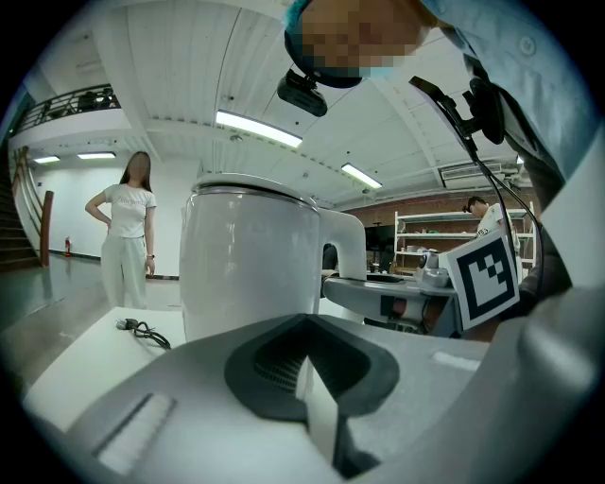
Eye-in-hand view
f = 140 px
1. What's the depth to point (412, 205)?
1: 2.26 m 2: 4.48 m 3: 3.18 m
3: 3.18 m
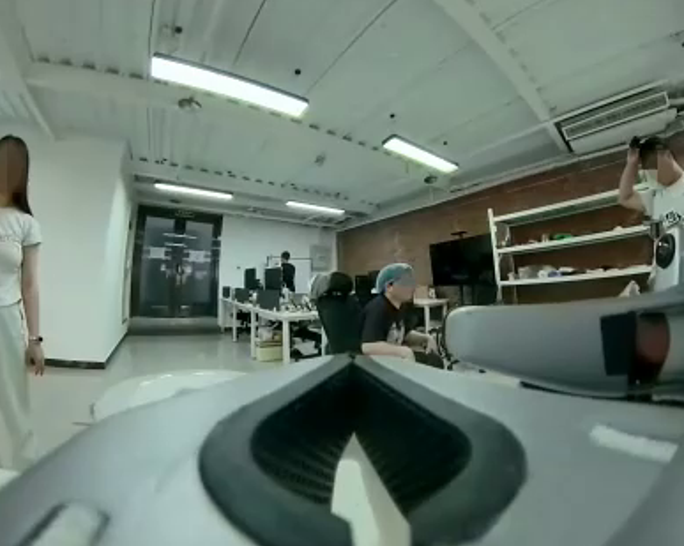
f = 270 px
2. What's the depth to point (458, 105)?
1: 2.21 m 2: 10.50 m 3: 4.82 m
1: 2.21 m
